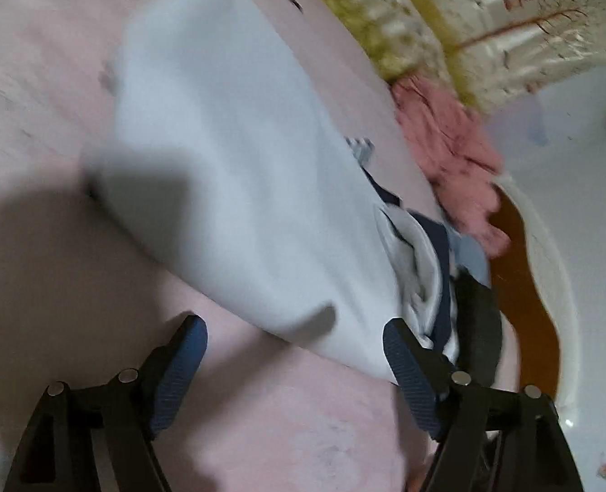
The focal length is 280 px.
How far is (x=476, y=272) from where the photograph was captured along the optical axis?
0.878 meters

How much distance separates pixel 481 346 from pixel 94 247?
0.682 meters

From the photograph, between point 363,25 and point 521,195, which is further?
point 521,195

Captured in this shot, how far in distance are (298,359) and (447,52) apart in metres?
1.325

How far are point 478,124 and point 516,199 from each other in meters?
0.586

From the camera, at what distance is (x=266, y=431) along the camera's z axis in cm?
11.7

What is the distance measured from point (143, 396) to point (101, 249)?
2.19 inches

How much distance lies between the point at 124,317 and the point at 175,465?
0.207ft

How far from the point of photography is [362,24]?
33.87 inches

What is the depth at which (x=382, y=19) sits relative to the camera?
82.4 cm

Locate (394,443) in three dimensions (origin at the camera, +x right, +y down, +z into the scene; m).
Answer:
(0.097, 0.205, 0.225)

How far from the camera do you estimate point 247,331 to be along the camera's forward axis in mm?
131

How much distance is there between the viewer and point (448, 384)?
67 mm

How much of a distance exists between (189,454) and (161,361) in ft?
0.160

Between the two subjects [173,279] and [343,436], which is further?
[343,436]

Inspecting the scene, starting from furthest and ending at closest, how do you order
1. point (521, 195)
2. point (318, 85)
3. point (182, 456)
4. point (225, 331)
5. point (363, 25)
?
1. point (521, 195)
2. point (363, 25)
3. point (318, 85)
4. point (225, 331)
5. point (182, 456)

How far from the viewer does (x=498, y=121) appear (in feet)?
3.661

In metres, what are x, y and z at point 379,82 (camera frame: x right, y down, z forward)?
(0.285, -0.600, 0.872)

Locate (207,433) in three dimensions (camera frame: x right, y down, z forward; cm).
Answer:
(-4.0, 7.9, 9.3)

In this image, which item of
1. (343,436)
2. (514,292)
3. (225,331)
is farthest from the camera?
(514,292)

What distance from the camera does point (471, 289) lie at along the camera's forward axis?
0.572 m

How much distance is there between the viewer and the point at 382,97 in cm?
77.3
